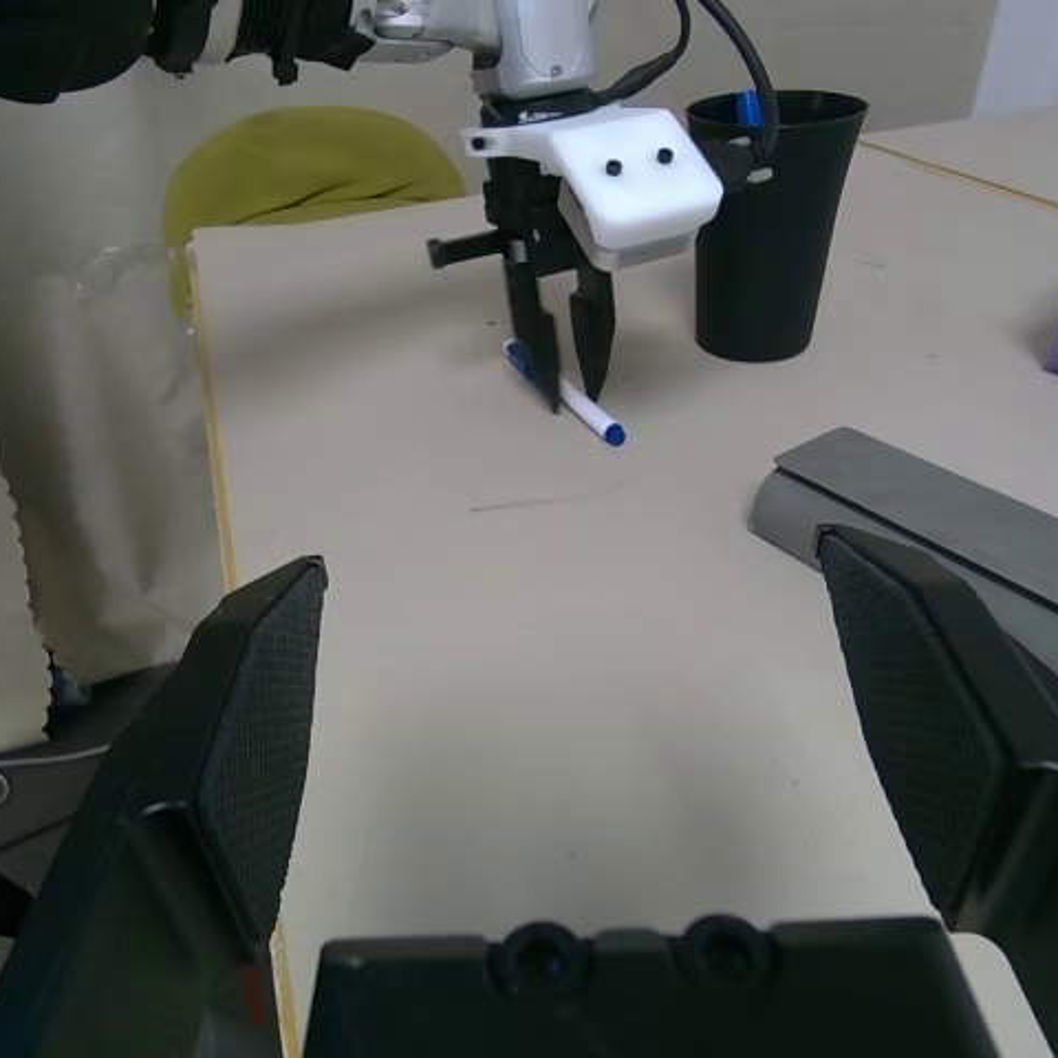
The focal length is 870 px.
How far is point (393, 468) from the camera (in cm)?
37.1
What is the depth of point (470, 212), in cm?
65.8
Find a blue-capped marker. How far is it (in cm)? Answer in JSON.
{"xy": [574, 397], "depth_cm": 39.9}
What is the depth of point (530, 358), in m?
0.41
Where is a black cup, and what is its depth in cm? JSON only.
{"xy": [761, 270], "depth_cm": 40.1}
